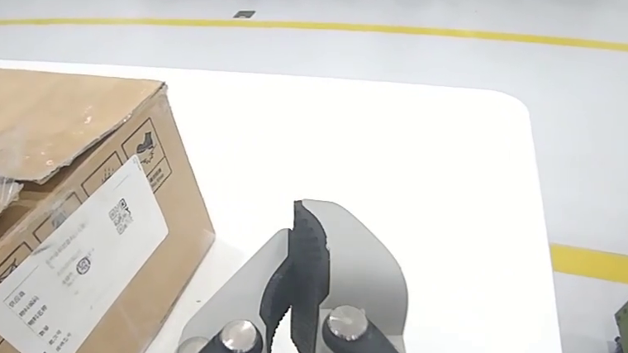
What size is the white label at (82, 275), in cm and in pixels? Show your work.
Real size ≈ 12.1 cm
Edge pixels: (12, 346), (156, 201)
Apparent size = √((156 - 12)² + (346 - 201)²) = 204 px
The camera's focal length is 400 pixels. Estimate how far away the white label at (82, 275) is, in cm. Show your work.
Distance from the camera = focal length · real size / apparent size = 400 · 12.1 / 204 = 23.7 cm
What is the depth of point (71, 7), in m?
2.729
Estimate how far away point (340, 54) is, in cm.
189.7
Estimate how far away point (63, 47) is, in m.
2.271
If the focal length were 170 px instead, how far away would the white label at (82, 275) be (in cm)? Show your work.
Distance from the camera = focal length · real size / apparent size = 170 · 12.1 / 204 = 10.1 cm
